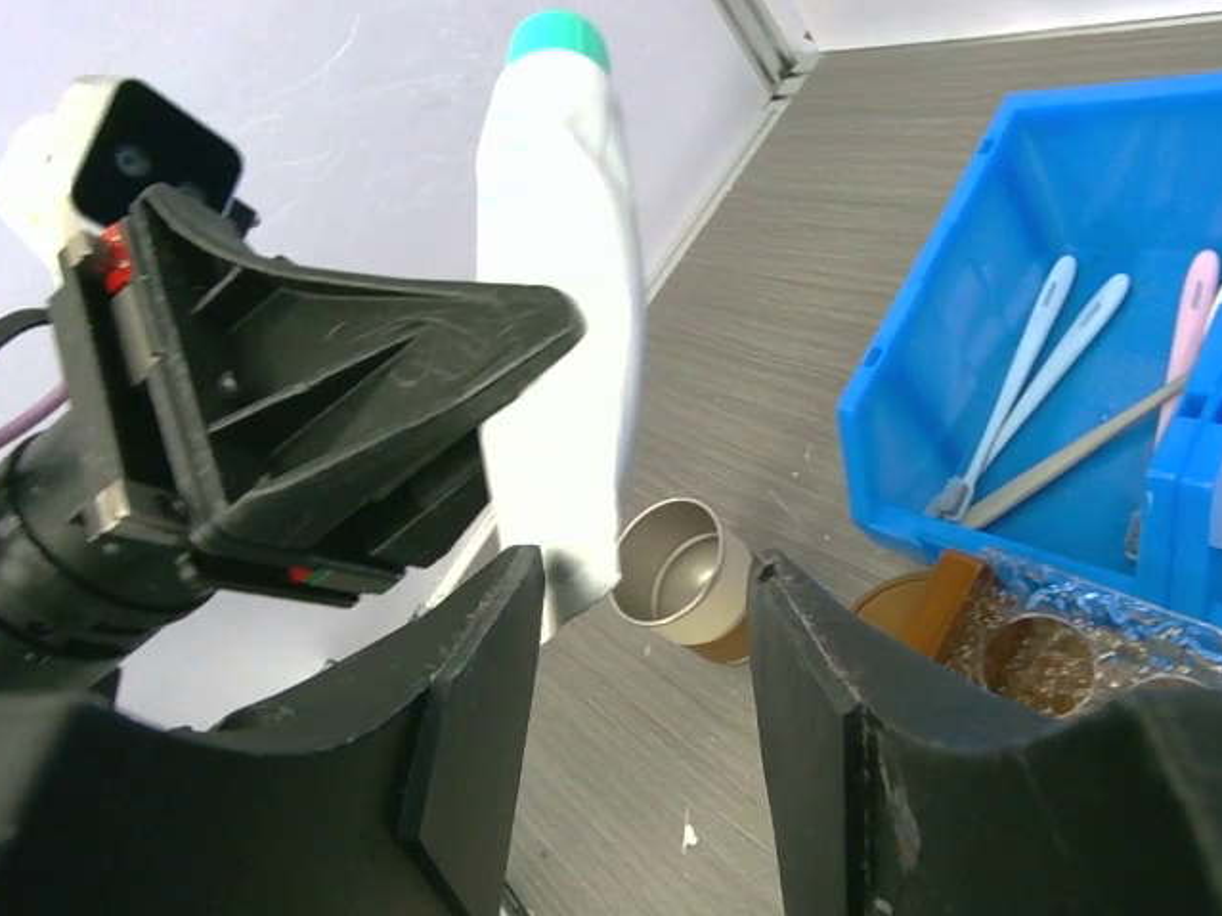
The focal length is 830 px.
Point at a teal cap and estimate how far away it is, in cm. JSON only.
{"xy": [584, 37], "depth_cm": 20.7}
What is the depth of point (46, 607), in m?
0.20
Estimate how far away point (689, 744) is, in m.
0.49
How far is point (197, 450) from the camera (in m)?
0.17
